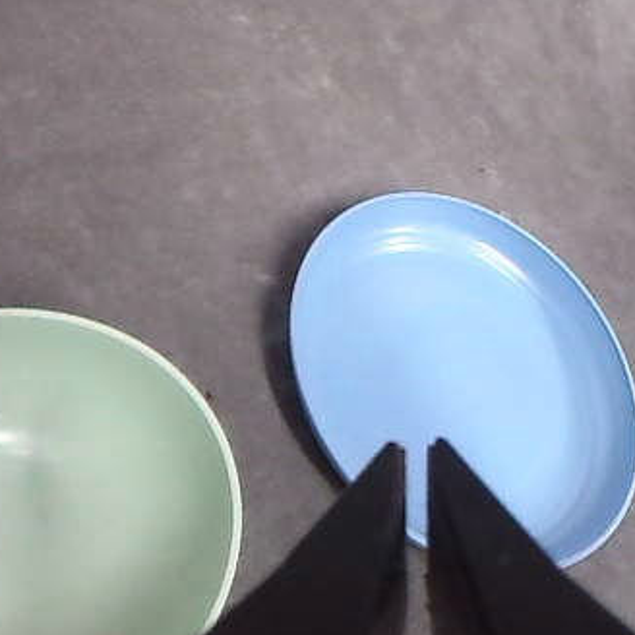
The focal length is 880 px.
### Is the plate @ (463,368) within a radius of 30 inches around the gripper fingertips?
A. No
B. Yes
B

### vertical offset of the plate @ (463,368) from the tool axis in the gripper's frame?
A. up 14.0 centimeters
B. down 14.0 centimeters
B

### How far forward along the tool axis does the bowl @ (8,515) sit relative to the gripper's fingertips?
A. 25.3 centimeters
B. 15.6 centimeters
B

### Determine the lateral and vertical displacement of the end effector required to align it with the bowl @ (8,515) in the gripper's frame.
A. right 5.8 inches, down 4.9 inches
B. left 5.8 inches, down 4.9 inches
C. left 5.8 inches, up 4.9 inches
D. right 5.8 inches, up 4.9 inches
B

